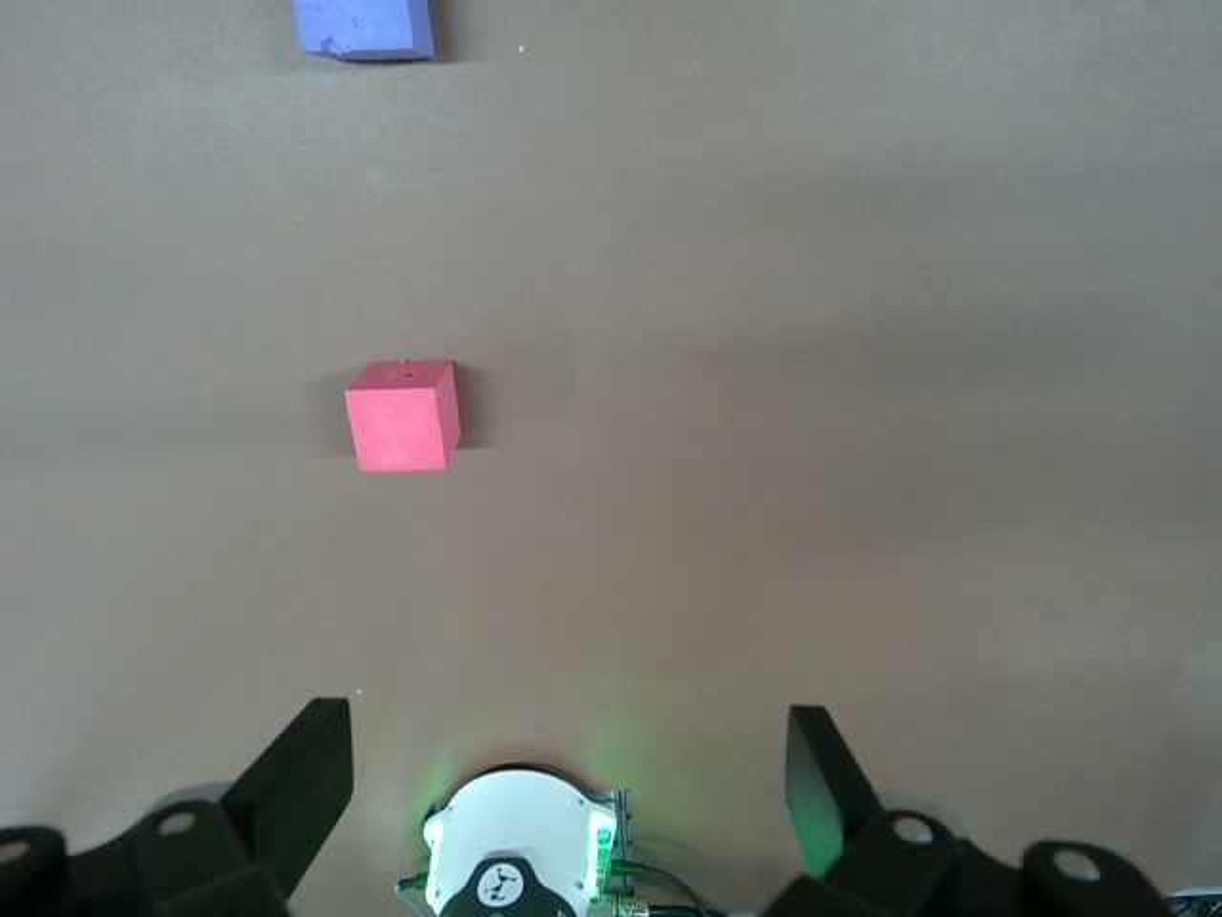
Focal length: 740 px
Query: Give me the width of the block at (x=401, y=400), please. In millimeters, please. Answer in JSON.
Result: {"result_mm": 71}
Query: How far away from the viewer does the block at (x=401, y=400) sit (millimeters)? Answer in JSON.
Result: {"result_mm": 484}
